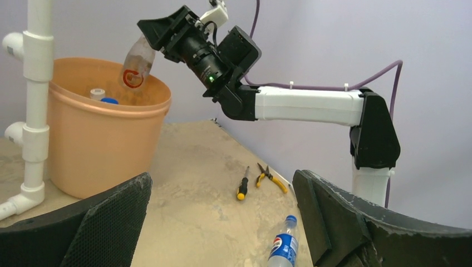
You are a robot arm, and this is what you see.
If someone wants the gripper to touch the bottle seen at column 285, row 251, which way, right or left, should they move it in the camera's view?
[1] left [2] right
[2]
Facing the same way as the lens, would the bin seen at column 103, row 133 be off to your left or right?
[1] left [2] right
[1]
